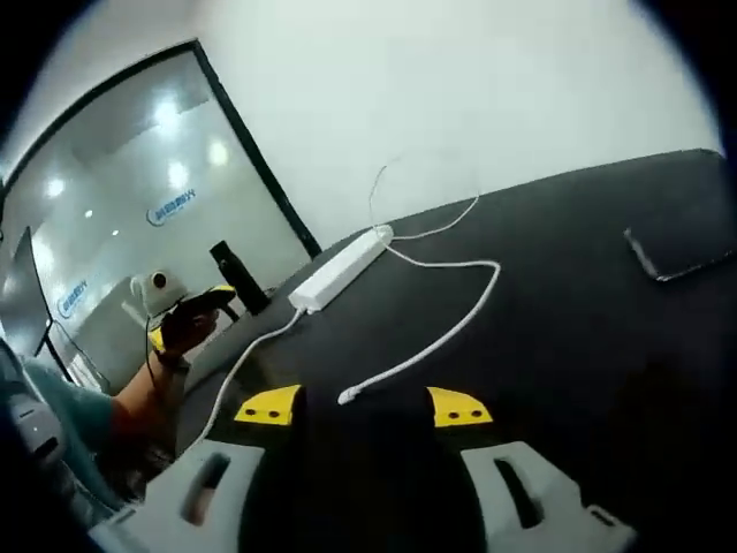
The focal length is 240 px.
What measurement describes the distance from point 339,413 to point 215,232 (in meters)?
0.960

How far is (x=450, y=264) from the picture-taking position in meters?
0.266

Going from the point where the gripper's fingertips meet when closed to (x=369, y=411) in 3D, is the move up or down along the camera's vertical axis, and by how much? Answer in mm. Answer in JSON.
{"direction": "down", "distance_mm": 36}

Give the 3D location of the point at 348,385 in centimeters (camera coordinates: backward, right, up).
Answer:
(-18.2, -1.6, -8.8)

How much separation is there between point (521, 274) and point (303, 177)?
84.1 cm

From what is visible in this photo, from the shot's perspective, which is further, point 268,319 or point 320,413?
point 268,319

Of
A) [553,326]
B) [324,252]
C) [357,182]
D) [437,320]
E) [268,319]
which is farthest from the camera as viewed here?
[324,252]

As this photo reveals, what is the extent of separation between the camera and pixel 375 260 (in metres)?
0.437

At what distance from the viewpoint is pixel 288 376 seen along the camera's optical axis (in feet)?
0.797

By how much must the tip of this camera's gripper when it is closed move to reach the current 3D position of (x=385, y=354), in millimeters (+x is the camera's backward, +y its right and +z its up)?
(-67, 3, -9)

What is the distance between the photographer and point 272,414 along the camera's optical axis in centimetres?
7.7

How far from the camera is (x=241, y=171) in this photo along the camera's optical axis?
0.899 meters

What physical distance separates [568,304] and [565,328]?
0.074 ft

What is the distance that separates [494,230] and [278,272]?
928 millimetres

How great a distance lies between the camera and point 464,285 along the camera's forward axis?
0.218 m

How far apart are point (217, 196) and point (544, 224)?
1.080 m

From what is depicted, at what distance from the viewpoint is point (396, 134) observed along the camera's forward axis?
0.497 metres

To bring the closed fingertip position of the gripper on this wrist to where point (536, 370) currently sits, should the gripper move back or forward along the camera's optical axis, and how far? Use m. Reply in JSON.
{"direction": "back", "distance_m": 0.026}

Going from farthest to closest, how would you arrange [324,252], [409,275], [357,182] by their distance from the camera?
[324,252] > [357,182] > [409,275]

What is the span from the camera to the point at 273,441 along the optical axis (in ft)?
0.198

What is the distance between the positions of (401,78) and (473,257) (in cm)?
42.5

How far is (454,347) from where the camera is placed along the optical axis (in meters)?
0.158

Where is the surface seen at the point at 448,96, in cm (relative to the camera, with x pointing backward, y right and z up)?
(-36.1, 15.7, 35.3)

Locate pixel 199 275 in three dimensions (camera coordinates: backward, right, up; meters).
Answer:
(-0.812, -0.679, 0.001)

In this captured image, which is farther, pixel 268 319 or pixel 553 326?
pixel 268 319

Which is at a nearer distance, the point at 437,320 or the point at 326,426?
the point at 326,426

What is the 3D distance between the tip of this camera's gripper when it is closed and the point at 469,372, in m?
0.051
